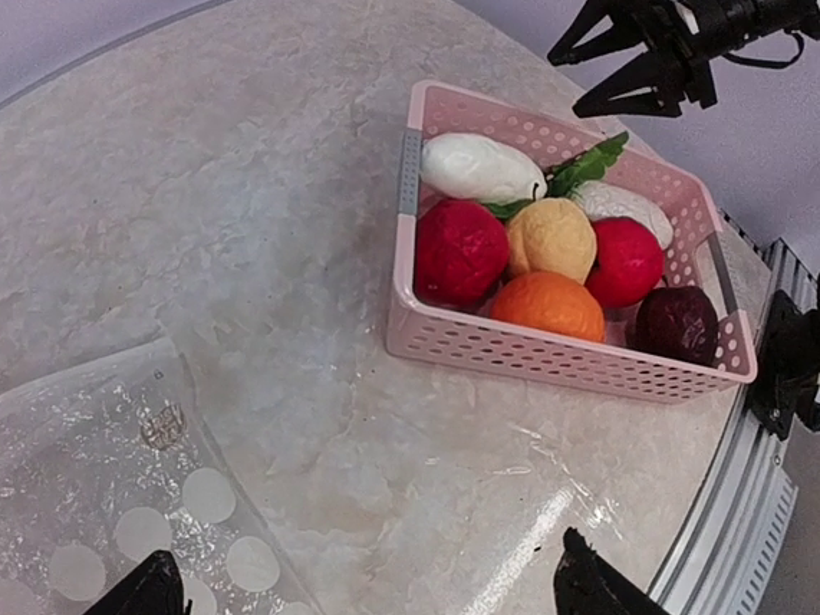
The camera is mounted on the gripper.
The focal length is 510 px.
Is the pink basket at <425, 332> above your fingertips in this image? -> Yes.
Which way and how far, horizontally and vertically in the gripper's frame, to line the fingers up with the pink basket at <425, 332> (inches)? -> Go 1.5 inches to the right and 2.0 inches down.
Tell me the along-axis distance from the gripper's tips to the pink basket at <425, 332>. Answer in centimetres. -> 21.1 centimetres ahead.
